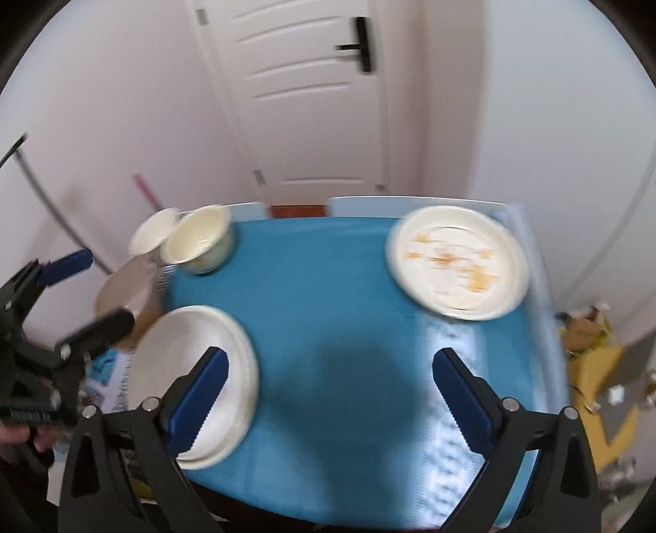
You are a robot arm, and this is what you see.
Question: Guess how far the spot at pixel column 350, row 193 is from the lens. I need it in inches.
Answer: 51 inches.

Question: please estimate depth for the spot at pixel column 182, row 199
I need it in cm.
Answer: 82 centimetres.

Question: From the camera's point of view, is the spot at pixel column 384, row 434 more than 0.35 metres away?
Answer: No.

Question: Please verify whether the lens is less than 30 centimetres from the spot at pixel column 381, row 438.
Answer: Yes.

